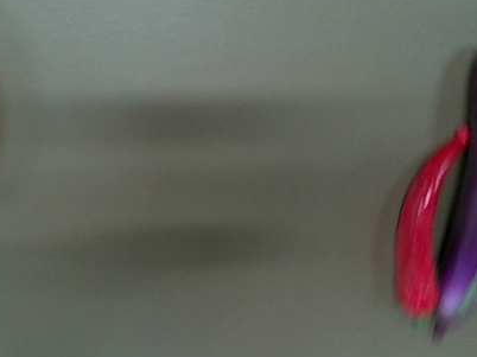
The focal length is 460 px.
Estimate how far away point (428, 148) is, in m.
0.363
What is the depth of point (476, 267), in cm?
37.4
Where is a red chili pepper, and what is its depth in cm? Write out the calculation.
Position in the image: (417, 275)
Edges: (408, 315), (439, 148)
Apparent size = sqrt((439 - 408)^2 + (315 - 148)^2) = 170 px
True size: about 14.6 cm
Distance from the camera = focal length * true size / apparent size = 460 * 14.6 / 170 = 39.5 cm
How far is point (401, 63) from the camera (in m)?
0.334
